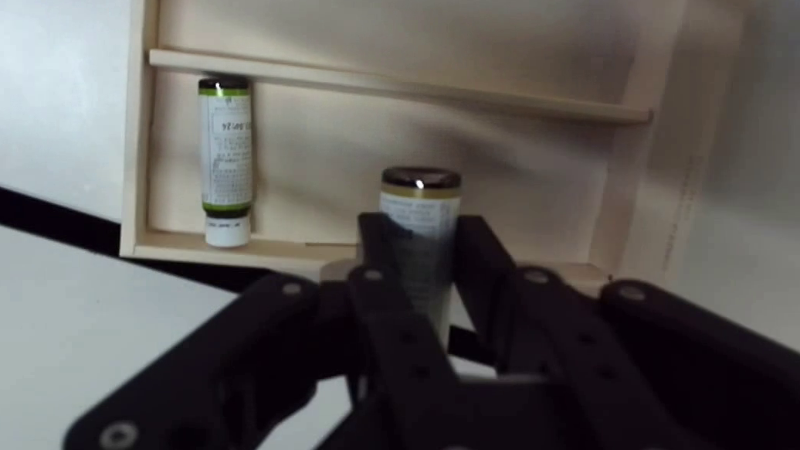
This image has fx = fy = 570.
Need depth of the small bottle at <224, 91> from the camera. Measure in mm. 257
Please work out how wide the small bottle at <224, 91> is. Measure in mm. 23
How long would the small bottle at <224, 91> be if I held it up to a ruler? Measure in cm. 8.1
